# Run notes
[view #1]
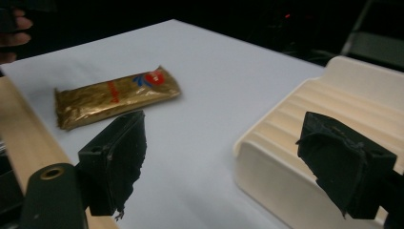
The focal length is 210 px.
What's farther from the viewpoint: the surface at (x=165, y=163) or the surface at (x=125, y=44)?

the surface at (x=125, y=44)

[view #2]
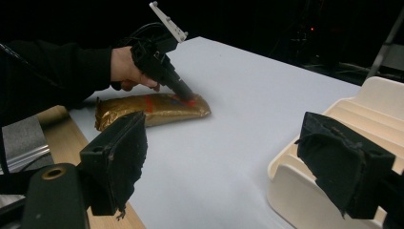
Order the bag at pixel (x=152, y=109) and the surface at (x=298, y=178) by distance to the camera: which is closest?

the surface at (x=298, y=178)

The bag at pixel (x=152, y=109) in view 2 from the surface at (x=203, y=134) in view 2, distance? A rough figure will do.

around 10cm

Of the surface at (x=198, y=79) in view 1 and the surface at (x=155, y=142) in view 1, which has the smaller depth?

the surface at (x=155, y=142) in view 1

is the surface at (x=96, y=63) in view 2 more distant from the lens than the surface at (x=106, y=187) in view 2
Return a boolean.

true

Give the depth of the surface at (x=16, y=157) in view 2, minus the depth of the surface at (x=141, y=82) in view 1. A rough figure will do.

81cm

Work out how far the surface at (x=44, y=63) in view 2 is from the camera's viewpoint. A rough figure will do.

around 32cm

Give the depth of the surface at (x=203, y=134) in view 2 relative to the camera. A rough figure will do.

around 34cm

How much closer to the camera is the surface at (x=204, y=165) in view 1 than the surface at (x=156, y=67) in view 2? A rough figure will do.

8cm

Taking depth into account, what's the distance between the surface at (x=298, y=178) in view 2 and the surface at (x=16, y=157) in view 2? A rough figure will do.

around 152cm

